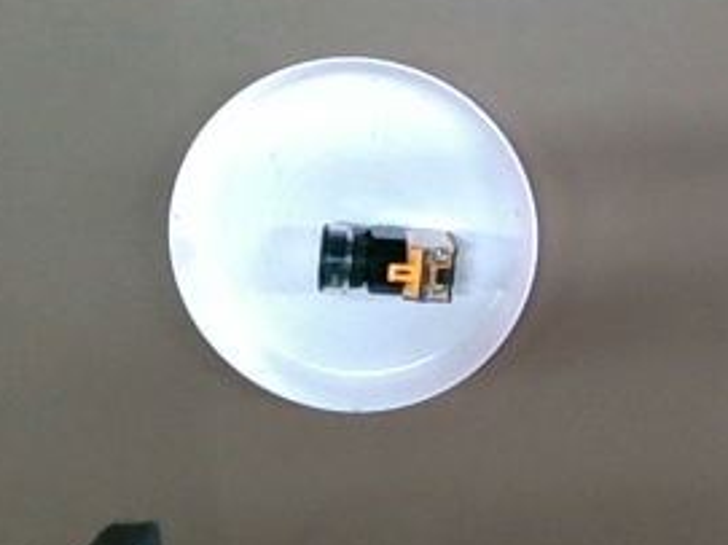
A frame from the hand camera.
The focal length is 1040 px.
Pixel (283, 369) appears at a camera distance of 22.4 inches.
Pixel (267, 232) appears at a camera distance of 21.8 inches.
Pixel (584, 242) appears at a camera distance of 21.2 inches.
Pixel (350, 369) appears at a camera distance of 22.4 inches.
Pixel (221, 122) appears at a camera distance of 20.7 inches.
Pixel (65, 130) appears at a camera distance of 21.9 inches.
